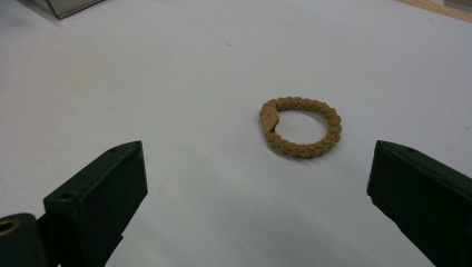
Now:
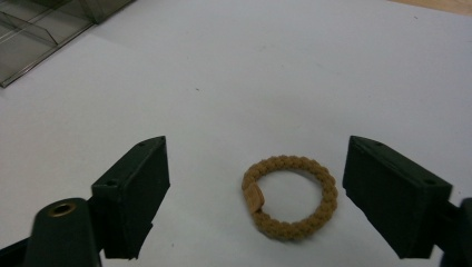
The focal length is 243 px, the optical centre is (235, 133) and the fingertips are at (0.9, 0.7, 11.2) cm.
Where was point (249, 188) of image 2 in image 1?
[267, 112]
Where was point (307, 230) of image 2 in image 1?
[312, 150]
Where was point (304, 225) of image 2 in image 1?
[310, 146]
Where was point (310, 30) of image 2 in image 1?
[332, 15]
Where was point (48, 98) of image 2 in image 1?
[96, 33]
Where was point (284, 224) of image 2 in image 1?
[293, 143]
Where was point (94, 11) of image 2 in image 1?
out of view
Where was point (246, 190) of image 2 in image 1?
[263, 115]
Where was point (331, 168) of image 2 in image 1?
[337, 110]
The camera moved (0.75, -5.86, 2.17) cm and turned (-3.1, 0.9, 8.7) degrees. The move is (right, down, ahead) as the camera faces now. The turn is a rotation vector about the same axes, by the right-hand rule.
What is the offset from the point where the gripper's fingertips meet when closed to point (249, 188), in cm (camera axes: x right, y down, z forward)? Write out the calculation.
Match in image 1: (267, 112)
Lens distortion: small
With the camera's turn undone = (267, 112) rotated by (3.1, -0.9, -8.7) degrees = (259, 94)
Parallax in y = 94 - 188 = -94 px
Pixels from centre = 94 - 133 = -39 px
Depth = (focal length * move down - pixels from centre * move ahead) / parallax = (243 * (-5.86) - (-39) * 2.17) / (-94) = (-1423.98 - (-84.63)) / (-94) = -1339.35 / (-94) = 14.2 cm
Right of the camera = (x - centre x) * depth / focal length = (249 - 235) * 14.2 / 243 = 0.8 cm
Down from the camera = (y - centre y) * depth / focal length = (188 - 133) * 14.2 / 243 = 3.2 cm
Offset = (right, down, depth) - fingertips = (0.8, 3.2, 14.2) - (0.9, 0.7, 11.2) = (-0.1, 2.5, 3.0) cm
If I closed now, would that point be between the fingertips? no
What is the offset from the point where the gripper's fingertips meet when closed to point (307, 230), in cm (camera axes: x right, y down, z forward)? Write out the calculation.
Match in image 1: (312, 150)
Lens distortion: small
With the camera's turn undone = (312, 150) rotated by (3.1, -0.9, -8.7) degrees = (308, 125)
Parallax in y = 125 - 230 = -105 px
Pixels from centre = 125 - 133 = -8 px
Depth = (focal length * move down - pixels from centre * move ahead) / parallax = (243 * (-5.86) - (-8) * 2.17) / (-105) = (-1423.98 - (-17.36)) / (-105) = -1406.62 / (-105) = 13.4 cm
Right of the camera = (x - centre x) * depth / focal length = (307 - 235) * 13.4 / 243 = 4.0 cm
Down from the camera = (y - centre y) * depth / focal length = (230 - 133) * 13.4 / 243 = 5.3 cm
Offset = (right, down, depth) - fingertips = (4.0, 5.3, 13.4) - (0.9, 0.7, 11.2) = (3.1, 4.6, 2.2) cm
If I closed now, would that point be between the fingertips? no
